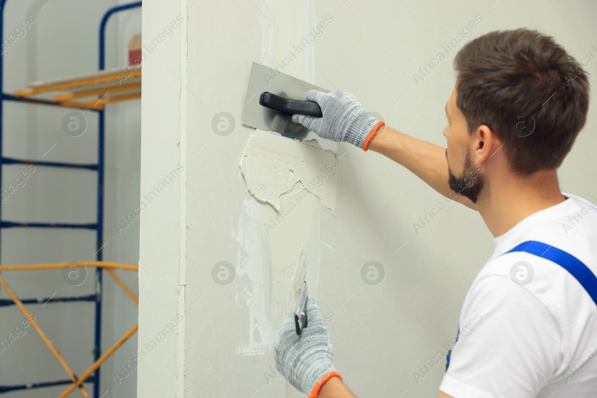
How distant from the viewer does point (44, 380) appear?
2570mm

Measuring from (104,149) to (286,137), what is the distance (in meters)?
1.89

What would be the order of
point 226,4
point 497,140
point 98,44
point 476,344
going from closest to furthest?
point 476,344 → point 497,140 → point 226,4 → point 98,44

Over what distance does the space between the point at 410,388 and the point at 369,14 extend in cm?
138

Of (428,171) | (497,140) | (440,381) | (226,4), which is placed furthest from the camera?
(440,381)

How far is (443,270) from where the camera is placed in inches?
73.0

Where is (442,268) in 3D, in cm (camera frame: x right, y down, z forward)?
(59, 28, 185)

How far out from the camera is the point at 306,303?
1113 mm

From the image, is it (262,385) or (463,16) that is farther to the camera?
(463,16)

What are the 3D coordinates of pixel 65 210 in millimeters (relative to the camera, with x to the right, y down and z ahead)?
(-1403, 70, 2715)

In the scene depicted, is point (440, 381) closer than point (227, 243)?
No

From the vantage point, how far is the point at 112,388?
282cm

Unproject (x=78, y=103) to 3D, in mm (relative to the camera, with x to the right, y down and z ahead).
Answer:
(-1261, -545, 2580)

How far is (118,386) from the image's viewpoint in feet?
9.25

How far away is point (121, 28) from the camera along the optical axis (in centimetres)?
287

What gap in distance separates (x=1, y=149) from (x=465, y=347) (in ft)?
8.14

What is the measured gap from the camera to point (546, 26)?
2553mm

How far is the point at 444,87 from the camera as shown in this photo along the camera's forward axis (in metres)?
1.93

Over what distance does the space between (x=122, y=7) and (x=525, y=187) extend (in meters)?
2.51

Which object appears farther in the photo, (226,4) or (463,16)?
(463,16)

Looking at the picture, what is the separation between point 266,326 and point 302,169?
0.46m

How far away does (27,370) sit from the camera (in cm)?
251

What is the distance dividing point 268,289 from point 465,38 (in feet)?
4.89
